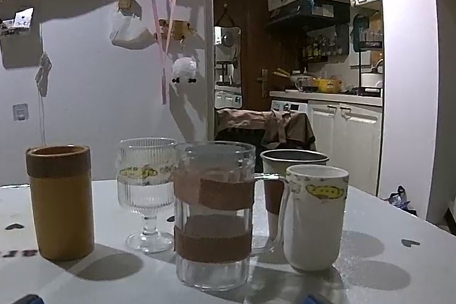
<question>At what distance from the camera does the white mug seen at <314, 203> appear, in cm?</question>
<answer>35 cm.</answer>
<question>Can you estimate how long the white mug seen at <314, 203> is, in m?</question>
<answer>It's about 0.11 m long.</answer>
